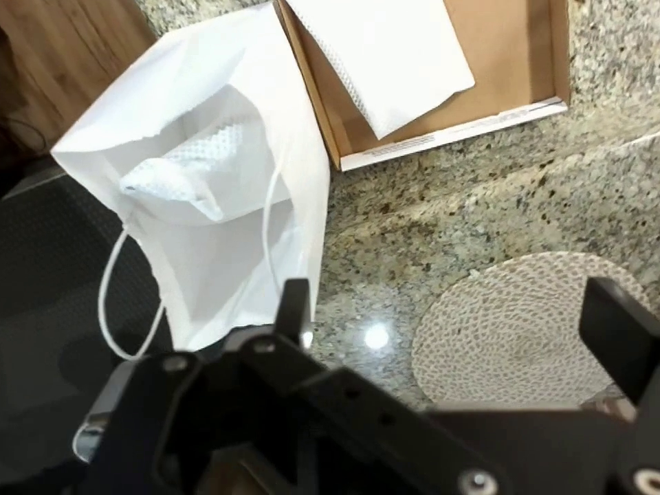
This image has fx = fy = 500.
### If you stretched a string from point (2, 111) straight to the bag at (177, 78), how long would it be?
That's roughly 1378 mm.

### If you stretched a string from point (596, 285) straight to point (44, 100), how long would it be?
That's roughly 1682 mm.

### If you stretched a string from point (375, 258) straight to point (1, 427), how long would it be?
That's roughly 2238 mm.

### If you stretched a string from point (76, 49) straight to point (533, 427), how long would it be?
That's roughly 1620 mm.

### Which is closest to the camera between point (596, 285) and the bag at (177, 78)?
It looks like point (596, 285) is nearer.

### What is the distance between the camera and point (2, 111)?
That's 1519 mm.

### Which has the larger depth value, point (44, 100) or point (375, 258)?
It's point (44, 100).

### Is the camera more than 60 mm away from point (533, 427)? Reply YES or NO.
YES

